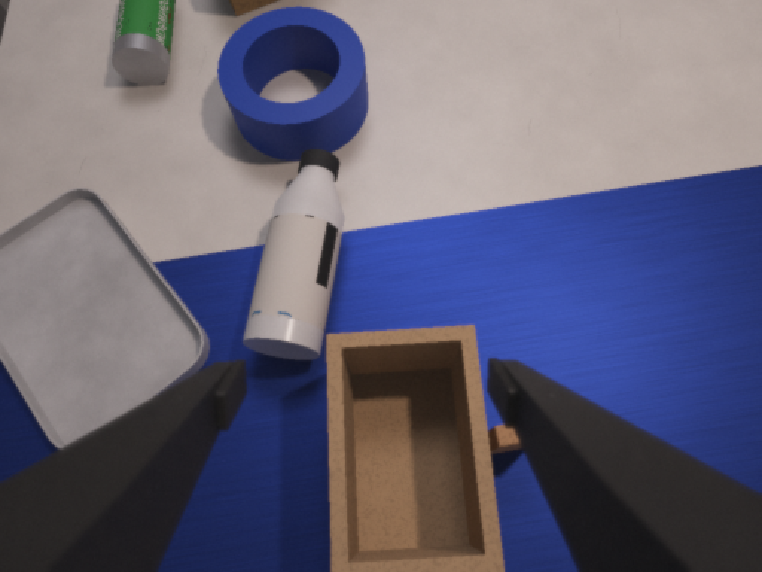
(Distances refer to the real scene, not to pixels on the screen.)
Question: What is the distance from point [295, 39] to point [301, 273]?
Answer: 21.6 cm

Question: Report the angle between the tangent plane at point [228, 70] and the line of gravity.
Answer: 90°

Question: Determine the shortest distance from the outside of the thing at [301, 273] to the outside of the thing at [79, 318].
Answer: 3.4 cm

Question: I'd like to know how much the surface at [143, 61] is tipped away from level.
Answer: 90°

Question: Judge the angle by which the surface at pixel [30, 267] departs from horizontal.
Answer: 0°

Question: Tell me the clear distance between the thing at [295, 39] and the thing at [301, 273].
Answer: 1.6 cm

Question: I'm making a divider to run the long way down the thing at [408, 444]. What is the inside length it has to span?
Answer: 10.9 cm

